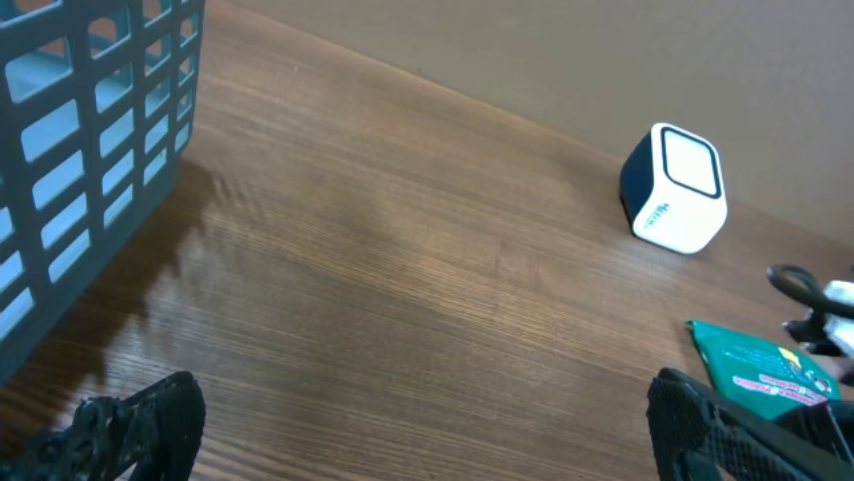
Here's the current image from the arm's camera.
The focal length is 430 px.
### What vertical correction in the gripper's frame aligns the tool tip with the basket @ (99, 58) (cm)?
up 6.3

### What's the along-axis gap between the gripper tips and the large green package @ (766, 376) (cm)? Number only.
19.4

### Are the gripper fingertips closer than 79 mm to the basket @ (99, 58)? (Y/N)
N

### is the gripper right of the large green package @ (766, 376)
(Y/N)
N

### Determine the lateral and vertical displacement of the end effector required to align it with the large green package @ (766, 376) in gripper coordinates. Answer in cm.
right 27.4, down 17.8

